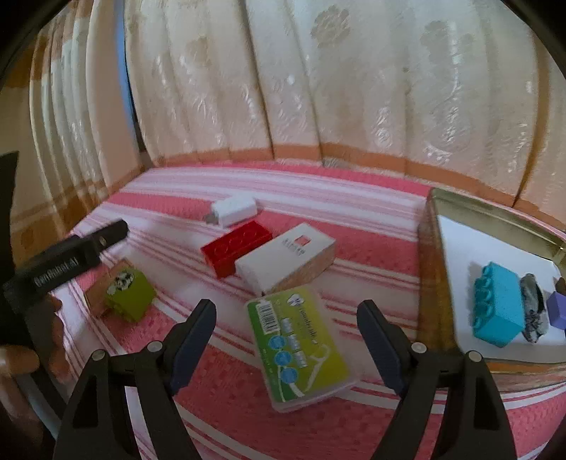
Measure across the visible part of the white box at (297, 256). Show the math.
Real span ≈ 8.0 cm
Endpoints: (247, 285), (331, 237)
Apparent span = √((331 - 247)² + (285 - 237)²) = 97 px
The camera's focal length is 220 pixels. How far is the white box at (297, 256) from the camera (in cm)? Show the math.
Depth = focal length · real span / apparent span = 220 · 8.0 / 97 = 18.1 cm
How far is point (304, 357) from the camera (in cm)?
10.9
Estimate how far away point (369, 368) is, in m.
0.12
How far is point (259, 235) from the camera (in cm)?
20.5
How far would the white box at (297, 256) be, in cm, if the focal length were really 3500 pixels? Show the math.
Depth = focal length · real span / apparent span = 3500 · 8.0 / 97 = 288.7 cm
